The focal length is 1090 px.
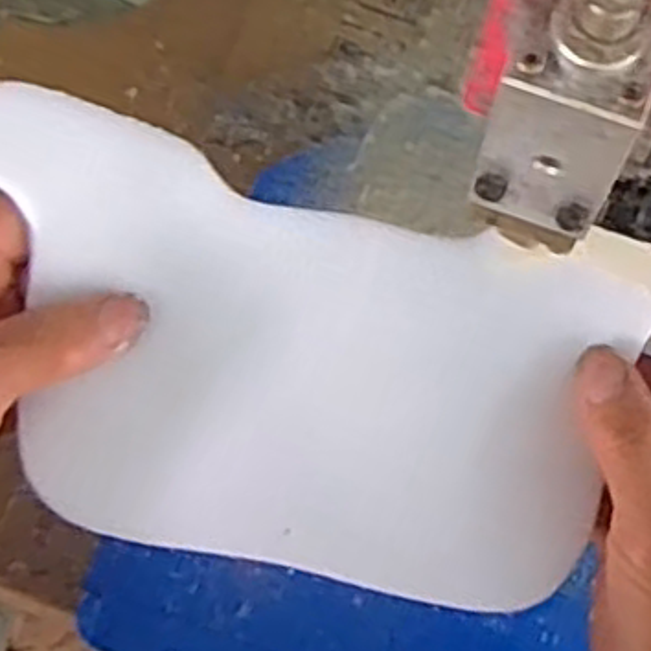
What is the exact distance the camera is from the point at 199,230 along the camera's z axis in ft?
1.181

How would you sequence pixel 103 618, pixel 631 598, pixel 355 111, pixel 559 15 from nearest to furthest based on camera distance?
1. pixel 559 15
2. pixel 631 598
3. pixel 103 618
4. pixel 355 111

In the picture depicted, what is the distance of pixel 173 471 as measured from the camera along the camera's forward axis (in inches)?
14.02

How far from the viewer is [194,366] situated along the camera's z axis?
1.185ft

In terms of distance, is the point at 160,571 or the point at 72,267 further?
the point at 160,571

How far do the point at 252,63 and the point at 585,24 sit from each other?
389 mm

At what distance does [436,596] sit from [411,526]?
23 mm

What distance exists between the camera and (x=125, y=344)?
357mm

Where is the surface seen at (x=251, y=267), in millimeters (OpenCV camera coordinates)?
(-25, -19, 361)

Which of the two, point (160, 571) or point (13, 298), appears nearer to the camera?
point (13, 298)

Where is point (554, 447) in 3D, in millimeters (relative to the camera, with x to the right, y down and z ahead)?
(75, 40, 357)

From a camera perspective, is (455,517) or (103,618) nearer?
(455,517)

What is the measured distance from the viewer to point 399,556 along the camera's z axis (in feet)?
1.159

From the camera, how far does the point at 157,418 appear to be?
0.359m

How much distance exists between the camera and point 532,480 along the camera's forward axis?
0.356m

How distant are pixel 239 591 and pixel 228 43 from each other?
29.9 centimetres

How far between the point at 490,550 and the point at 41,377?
0.501 ft

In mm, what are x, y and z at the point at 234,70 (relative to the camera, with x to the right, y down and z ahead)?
(-51, -142, 607)

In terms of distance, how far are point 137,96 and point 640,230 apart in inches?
14.21

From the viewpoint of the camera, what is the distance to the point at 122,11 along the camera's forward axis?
617mm

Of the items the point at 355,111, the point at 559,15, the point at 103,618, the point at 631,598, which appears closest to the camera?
the point at 559,15

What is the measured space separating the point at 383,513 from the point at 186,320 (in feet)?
0.296

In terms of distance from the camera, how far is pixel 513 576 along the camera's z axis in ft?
1.158
